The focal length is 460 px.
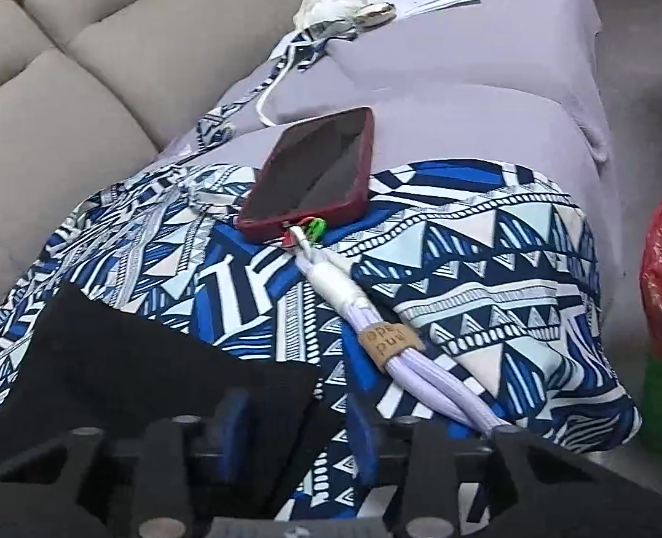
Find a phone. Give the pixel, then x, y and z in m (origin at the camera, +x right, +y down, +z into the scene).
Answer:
(316, 166), at (-0.009, -0.069, 0.301)

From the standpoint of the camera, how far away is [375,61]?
503mm

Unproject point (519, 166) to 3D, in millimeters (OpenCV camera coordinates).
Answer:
(112, -61, 249)

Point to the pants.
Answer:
(156, 351)

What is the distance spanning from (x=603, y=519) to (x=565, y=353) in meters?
0.144

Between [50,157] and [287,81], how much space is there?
347mm

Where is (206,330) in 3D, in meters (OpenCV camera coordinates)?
(-0.065, 0.032, 0.232)

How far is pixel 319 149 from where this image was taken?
0.323 metres

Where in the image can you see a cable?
(383,339)

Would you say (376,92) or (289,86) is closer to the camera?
(376,92)

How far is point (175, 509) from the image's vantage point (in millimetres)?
59

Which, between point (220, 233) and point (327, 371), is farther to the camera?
point (220, 233)

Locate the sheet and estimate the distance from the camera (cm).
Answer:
[488,277], 19.7 cm

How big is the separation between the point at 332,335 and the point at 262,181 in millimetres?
152

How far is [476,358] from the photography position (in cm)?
16.8

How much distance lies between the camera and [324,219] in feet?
0.837

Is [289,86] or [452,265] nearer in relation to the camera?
[452,265]

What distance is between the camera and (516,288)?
0.193 meters

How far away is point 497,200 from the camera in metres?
0.231

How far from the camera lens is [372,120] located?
1.134ft

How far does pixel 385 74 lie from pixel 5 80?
0.547 meters
